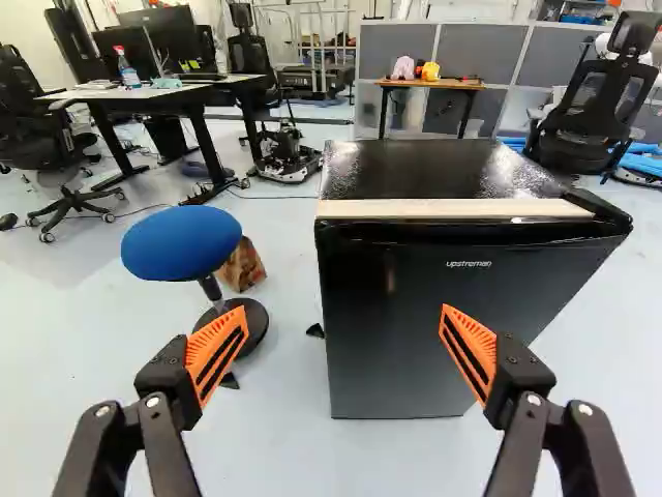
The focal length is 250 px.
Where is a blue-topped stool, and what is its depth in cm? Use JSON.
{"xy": [181, 243], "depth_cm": 64.3}
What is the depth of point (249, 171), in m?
2.442
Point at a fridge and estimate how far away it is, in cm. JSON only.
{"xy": [414, 322], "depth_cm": 48.1}
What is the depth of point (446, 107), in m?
2.676
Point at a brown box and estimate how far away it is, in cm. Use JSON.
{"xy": [243, 265], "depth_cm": 120.3}
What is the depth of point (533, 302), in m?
0.448
